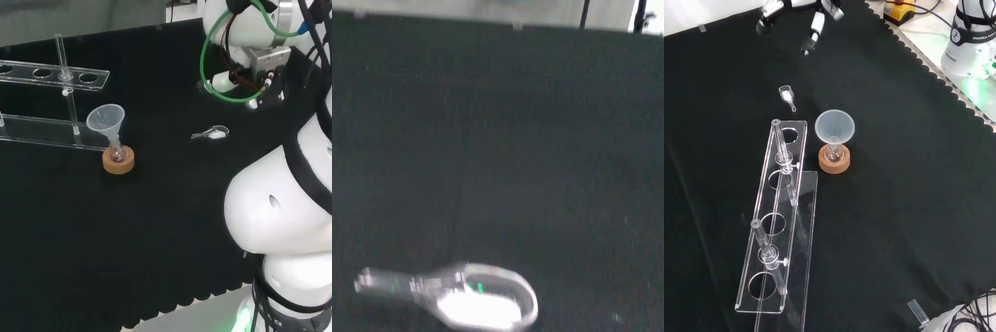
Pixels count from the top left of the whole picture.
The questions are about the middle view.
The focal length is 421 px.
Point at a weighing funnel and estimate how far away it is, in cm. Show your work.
Pixel: (460, 297)
Edges: (377, 297), (536, 297)
Apparent span = 536 − 377 = 159 px
Physical span ≈ 10.0 cm
Depth = focal length × physical span ÷ apparent span = 421 × 10.0 ÷ 159 = 26.5 cm
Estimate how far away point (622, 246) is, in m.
0.318
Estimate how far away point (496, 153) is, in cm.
41.9
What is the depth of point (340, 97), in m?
0.505
